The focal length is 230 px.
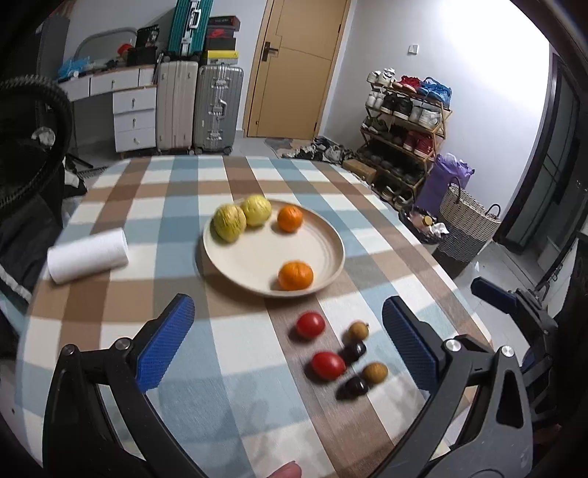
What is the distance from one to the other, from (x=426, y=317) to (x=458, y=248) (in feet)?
3.523

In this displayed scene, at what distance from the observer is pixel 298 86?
236.3cm

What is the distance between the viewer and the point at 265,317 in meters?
0.274

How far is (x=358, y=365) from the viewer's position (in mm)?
237

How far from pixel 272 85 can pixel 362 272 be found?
102.77 inches

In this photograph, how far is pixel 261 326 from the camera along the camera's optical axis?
262 mm

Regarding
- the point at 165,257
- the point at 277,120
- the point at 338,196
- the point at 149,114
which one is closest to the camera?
the point at 165,257

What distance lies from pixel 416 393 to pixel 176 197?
0.554m

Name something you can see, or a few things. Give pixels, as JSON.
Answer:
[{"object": "paper-towel roll", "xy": [88, 254]}]

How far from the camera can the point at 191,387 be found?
0.180 m

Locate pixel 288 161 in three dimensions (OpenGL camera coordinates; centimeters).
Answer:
(0.1, 22.9, -72.5)

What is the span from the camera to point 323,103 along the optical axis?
8.580ft

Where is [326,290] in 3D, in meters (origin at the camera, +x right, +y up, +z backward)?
(0.058, -0.091, -0.330)

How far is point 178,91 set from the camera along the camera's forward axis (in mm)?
1360

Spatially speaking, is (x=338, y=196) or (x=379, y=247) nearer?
(x=379, y=247)

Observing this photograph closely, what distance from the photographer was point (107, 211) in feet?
1.171

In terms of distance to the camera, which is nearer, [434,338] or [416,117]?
[434,338]

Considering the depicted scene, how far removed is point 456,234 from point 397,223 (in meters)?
0.824
